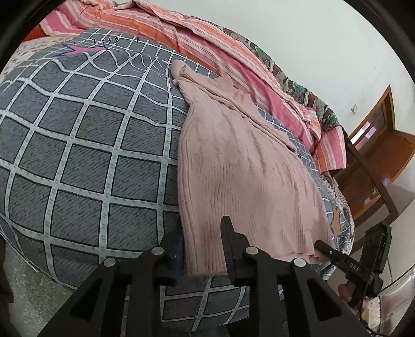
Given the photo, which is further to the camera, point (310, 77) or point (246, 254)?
point (310, 77)

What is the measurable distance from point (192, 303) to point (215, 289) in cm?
2.5

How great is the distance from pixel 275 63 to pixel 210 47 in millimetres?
429

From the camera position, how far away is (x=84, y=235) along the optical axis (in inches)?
3.00

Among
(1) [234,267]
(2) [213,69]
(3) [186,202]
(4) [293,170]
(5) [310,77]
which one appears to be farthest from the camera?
(5) [310,77]

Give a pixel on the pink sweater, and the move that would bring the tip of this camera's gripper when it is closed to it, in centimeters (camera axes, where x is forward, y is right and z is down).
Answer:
(241, 166), offset (4.4, 4.0, -5.1)

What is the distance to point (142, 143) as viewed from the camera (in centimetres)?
12.6

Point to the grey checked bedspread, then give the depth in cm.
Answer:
(85, 144), 9.7 cm

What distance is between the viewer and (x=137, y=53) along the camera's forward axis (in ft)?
0.66

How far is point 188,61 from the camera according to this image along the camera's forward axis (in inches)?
14.53

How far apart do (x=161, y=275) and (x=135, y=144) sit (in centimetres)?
10.3

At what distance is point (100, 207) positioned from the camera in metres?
0.09

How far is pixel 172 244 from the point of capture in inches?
3.36

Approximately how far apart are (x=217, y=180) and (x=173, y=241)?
7.4 cm

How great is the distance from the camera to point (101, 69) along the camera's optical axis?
12.8 cm

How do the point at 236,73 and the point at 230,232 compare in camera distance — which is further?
the point at 236,73

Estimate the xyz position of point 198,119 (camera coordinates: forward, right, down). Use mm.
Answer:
(173, -8, -70)

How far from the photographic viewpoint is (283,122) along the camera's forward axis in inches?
23.69

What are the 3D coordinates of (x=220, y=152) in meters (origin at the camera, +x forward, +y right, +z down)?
(0.164, 0.016, -0.030)
